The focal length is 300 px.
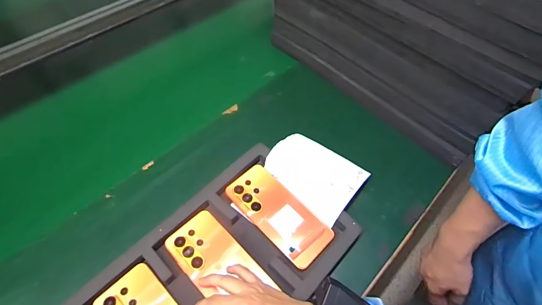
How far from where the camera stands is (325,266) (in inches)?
16.54

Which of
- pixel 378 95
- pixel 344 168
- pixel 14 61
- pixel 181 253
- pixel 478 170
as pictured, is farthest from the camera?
pixel 14 61

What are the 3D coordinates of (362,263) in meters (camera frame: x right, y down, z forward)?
(0.136, 0.165, 0.451)

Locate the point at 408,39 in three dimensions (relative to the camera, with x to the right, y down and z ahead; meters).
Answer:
(0.219, -0.181, 0.483)

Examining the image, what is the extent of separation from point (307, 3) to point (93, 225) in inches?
21.69

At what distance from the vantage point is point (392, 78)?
0.543 m

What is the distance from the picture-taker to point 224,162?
1.797 feet

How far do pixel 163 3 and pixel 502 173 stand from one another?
0.868m

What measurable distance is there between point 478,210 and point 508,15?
0.815ft

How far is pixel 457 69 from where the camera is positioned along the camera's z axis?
1.496 feet

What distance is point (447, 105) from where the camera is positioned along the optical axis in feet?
1.633

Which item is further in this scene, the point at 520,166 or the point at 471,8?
the point at 471,8

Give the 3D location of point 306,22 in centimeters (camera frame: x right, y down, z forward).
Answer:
(7.5, -27.3, 63.3)

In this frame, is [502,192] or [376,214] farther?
[376,214]

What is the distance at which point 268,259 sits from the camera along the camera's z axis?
42.6 centimetres

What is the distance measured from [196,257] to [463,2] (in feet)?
1.619

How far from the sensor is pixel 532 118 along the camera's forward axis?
327mm

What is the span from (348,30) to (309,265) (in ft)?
1.394

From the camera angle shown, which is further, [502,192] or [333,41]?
[333,41]

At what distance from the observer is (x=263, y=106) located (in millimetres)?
588

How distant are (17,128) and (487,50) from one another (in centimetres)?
95.3

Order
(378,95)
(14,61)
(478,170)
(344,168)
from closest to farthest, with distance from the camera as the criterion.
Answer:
1. (478,170)
2. (344,168)
3. (378,95)
4. (14,61)

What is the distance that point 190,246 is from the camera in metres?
0.430
